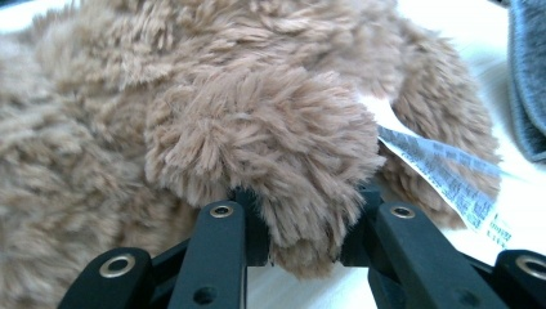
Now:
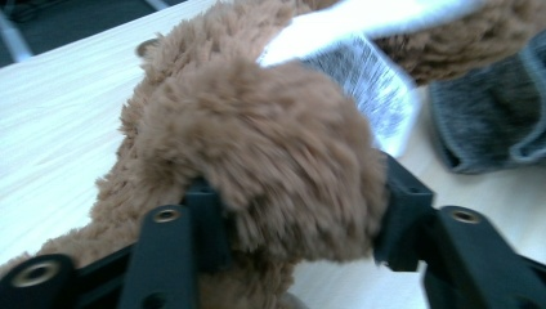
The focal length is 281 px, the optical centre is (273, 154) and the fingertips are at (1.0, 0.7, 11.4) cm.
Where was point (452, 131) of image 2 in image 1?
[540, 107]
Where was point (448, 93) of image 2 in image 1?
[540, 60]
